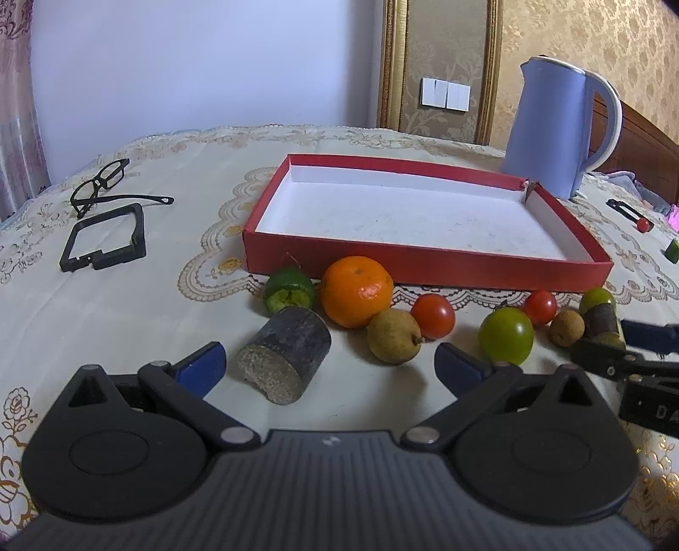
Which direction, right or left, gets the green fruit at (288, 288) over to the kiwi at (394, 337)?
Right.
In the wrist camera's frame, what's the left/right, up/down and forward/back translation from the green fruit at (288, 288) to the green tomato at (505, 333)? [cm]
11.7 centimetres right, 2.4 centimetres down, 2.7 centimetres back.
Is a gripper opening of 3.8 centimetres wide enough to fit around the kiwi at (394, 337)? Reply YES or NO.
YES.
